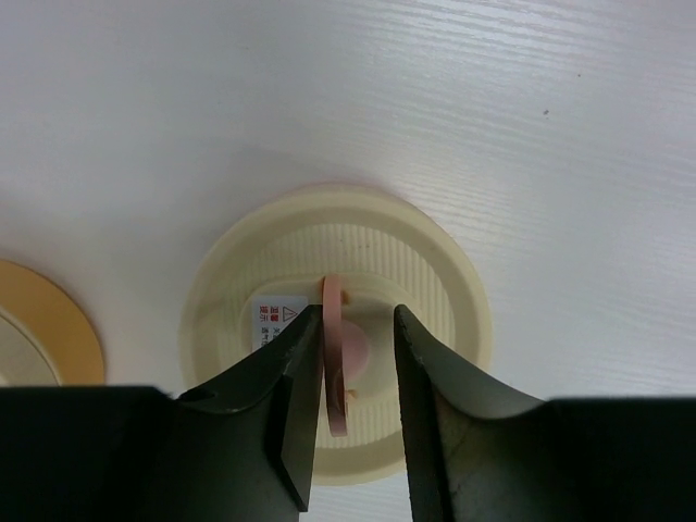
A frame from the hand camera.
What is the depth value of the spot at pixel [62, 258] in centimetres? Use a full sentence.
Measured from the camera, the spot at pixel [62, 258] is 20.6 centimetres away.
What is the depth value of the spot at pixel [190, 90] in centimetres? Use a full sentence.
Measured from the camera, the spot at pixel [190, 90] is 18.7 centimetres away.
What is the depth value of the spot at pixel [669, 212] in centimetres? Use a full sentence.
Measured from the camera, the spot at pixel [669, 212] is 21.1 centimetres away.
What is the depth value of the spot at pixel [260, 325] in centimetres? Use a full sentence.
Measured from the camera, the spot at pixel [260, 325] is 18.6 centimetres away.
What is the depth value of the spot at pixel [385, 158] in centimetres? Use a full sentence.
Measured from the camera, the spot at pixel [385, 158] is 19.8 centimetres away.
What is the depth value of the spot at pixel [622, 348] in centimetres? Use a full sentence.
Measured from the camera, the spot at pixel [622, 348] is 23.1 centimetres away.
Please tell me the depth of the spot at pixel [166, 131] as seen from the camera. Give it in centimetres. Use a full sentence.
By my estimate, the spot at pixel [166, 131] is 19.1 centimetres from the camera.
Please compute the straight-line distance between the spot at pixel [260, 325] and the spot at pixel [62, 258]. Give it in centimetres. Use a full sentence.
The real-world distance between the spot at pixel [260, 325] and the spot at pixel [62, 258] is approximately 10.8 centimetres.
